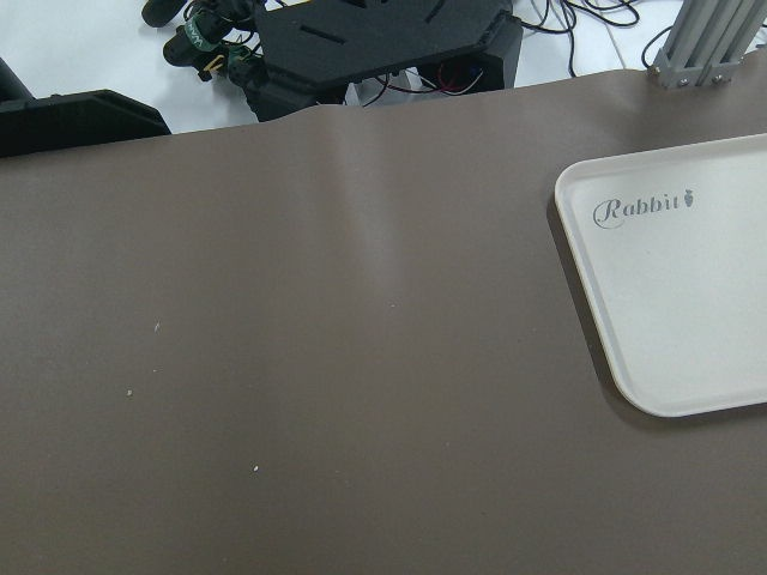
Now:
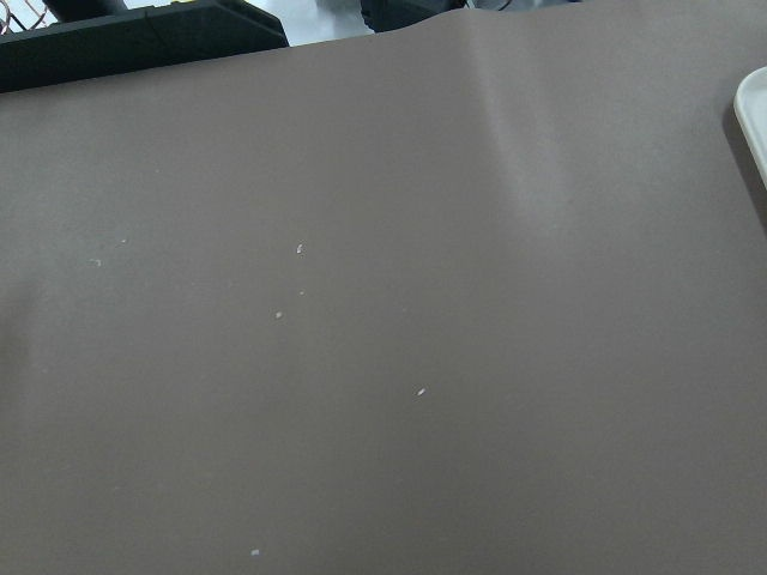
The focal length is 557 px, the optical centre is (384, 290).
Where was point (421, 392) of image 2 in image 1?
[256, 468]
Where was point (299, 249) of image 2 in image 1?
[156, 328]
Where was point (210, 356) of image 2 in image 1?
[59, 434]
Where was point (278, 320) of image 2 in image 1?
[128, 397]
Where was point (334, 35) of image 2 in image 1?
[229, 119]
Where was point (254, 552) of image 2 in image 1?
out of view
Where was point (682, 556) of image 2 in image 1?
out of view
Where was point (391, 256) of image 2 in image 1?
[241, 334]
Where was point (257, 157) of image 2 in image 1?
[125, 239]
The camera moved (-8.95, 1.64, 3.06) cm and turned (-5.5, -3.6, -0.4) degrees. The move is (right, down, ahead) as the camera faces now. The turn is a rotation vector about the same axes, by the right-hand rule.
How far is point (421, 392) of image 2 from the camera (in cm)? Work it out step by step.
In image 1: (256, 468)
Lens distortion: small
Without the rotation = (256, 468) rotated by (5.5, 3.6, 0.4) degrees = (294, 408)
Shift in x = 294 - 421 = -127 px
Pixels from centre = 294 - 384 = -90 px
Depth = (focal length · move right - pixels from centre · move ahead) / shift = (557 · (-8.95) - (-90) · 3.06) / (-127) = (-4985.15 - (-275.4)) / (-127) = -4709.75 / (-127) = 37.1 cm
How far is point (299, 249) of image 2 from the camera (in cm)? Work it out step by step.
In image 1: (156, 328)
Lens distortion: small
Without the rotation = (156, 328) rotated by (5.5, 3.6, 0.4) degrees = (196, 273)
Shift in x = 196 - 299 = -103 px
Pixels from centre = 196 - 384 = -188 px
Depth = (focal length · move right - pixels from centre · move ahead) / shift = (557 · (-8.95) - (-188) · 3.06) / (-103) = (-4985.15 - (-575.28)) / (-103) = -4409.87 / (-103) = 42.8 cm
